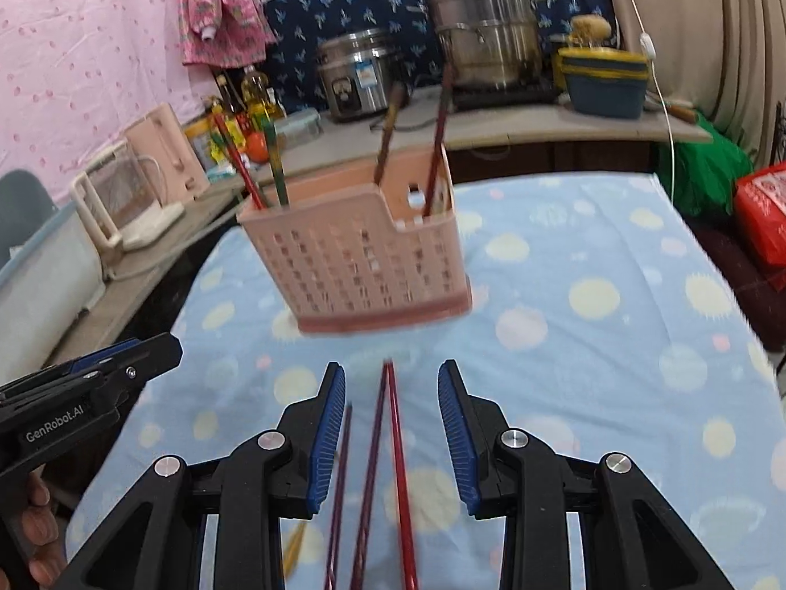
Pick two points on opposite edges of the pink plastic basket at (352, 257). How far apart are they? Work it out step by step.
Real span ≈ 16.0 cm
Edges: (337, 166), (370, 329)
Span in pixels = √((370 − 337)² + (329 − 166)²) = 166 px
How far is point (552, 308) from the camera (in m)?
0.304
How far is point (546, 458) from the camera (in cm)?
6.8
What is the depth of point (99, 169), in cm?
49.0
